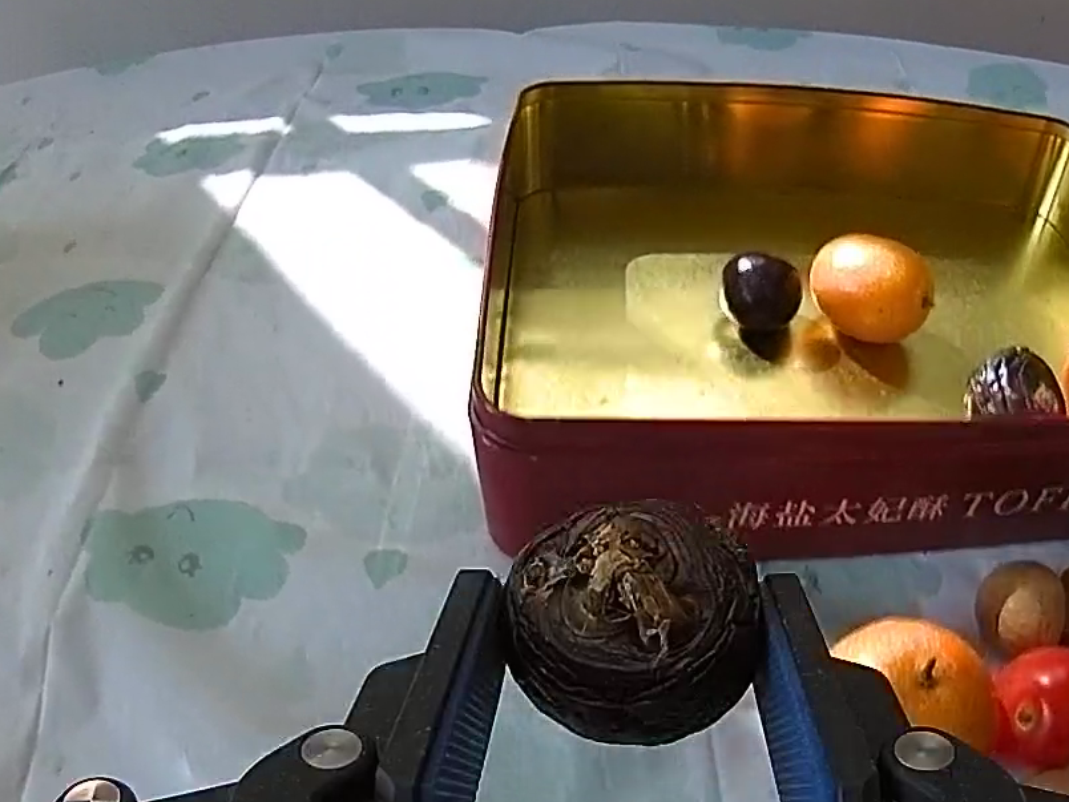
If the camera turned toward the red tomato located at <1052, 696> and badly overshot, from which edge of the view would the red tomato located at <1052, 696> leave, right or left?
left
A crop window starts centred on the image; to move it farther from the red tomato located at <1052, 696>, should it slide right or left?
left
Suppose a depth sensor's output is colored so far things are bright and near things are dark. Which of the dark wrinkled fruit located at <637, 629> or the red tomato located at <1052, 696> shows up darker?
the dark wrinkled fruit
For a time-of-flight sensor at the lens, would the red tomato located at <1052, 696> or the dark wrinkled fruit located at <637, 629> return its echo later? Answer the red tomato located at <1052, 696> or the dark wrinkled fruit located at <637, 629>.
the red tomato
